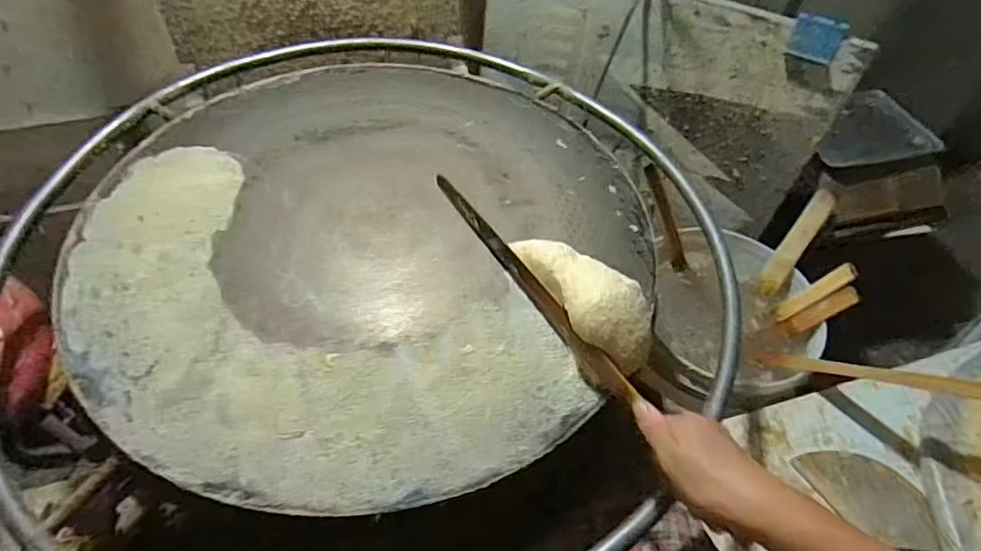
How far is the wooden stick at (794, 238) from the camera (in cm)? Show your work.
Opposite edges: (831, 190), (762, 296)
Real size ≈ 19.6 cm
Size in pixels = √((831 − 762)² + (296 − 190)²) = 126 px
Focal length ≈ 550 px
Distance from the camera = focal length × real size ÷ size in pixels = 550 × 19.6 ÷ 126 = 85.6 cm
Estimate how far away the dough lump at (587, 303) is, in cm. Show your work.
Opposite edges: (535, 238), (638, 371)
Real size ≈ 16.0 cm
Size in pixels = √((638 − 535)² + (371 − 238)²) = 168 px
Distance from the camera = focal length × real size ÷ size in pixels = 550 × 16.0 ÷ 168 = 52.4 cm
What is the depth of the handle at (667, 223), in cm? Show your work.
Opposite edges: (649, 162), (682, 271)
Real size ≈ 18.1 cm
Size in pixels = √((682 − 649)² + (271 − 162)²) = 114 px
Distance from the camera = focal length × real size ÷ size in pixels = 550 × 18.1 ÷ 114 = 87.3 cm
